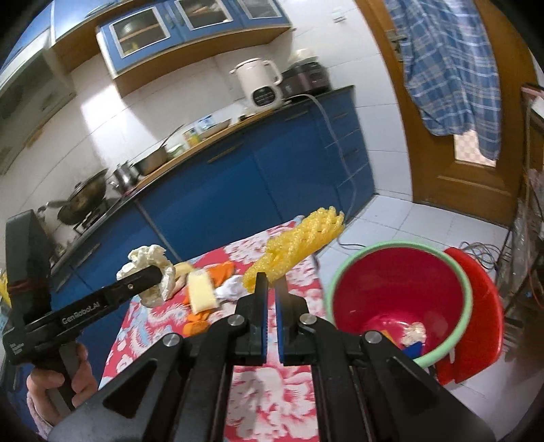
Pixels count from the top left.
Query: How far away does the surface at 268,112 sit from the point where this was shot (centimeters)?
Result: 76.5 cm
Query: Does the surface at 220,210 appear closer to the camera than the surface at 380,340 in this picture?
Result: nope
Query: does the surface at 216,218 sit closer to the lens than the surface at 307,190 does
Result: yep
